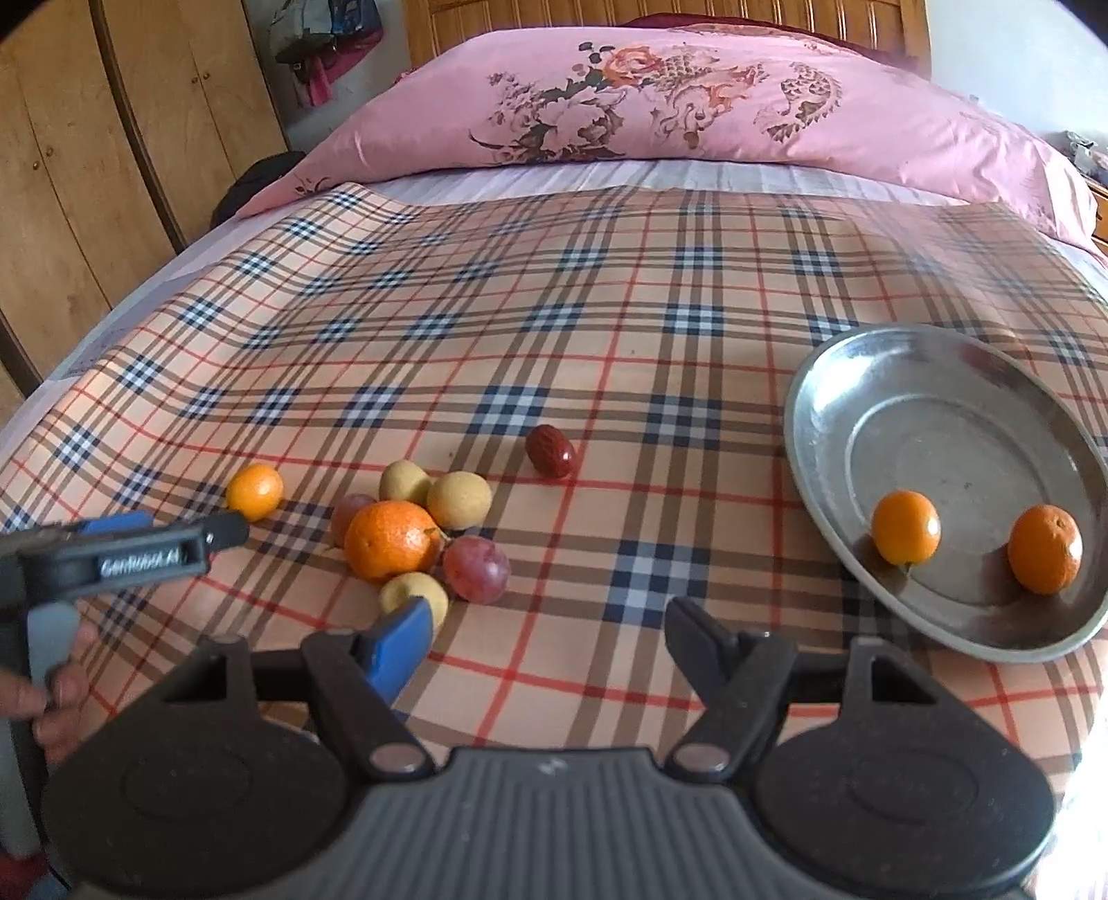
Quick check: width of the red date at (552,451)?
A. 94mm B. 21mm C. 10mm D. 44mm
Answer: B
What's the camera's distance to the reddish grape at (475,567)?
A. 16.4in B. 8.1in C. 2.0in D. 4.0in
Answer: B
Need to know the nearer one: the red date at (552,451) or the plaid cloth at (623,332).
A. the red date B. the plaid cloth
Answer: A
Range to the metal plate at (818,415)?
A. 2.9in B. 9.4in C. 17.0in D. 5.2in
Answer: B
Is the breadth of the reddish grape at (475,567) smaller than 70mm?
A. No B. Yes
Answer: B
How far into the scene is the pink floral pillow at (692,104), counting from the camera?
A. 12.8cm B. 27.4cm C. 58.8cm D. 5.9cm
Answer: C
